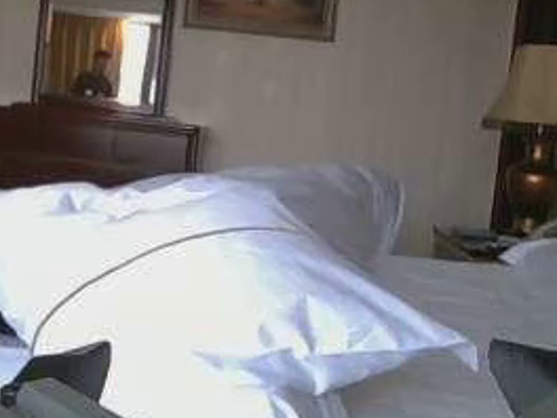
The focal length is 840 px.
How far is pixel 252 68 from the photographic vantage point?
4139mm

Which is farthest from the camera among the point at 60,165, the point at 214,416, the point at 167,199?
the point at 60,165

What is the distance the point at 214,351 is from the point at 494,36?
368.0 cm

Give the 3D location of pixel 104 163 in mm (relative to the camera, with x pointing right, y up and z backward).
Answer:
(-792, 209, -3750)

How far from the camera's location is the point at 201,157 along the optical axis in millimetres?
4178

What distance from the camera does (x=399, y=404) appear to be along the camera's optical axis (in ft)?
3.412

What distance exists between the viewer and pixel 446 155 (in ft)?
13.756

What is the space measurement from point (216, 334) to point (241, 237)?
0.358 ft

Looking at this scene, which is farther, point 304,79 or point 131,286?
point 304,79

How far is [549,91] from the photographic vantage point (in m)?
2.862

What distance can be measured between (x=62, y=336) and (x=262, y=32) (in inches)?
136.55

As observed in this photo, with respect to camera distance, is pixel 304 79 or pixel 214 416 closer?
pixel 214 416

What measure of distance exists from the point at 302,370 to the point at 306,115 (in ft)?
11.219

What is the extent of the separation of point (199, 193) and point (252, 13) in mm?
3311

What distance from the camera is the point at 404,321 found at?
2.732 feet

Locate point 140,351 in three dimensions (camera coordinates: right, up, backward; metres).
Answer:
(-0.129, -0.132, -0.778)

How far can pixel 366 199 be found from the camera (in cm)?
210.2

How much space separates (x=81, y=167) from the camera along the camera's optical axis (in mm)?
3768

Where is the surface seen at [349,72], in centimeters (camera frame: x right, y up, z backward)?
(35.1, 68.5, -414.7)

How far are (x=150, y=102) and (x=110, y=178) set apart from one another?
20.87 inches

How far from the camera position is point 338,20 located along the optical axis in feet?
13.516

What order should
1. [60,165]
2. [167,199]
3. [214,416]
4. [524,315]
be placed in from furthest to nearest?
[60,165] > [524,315] > [167,199] > [214,416]
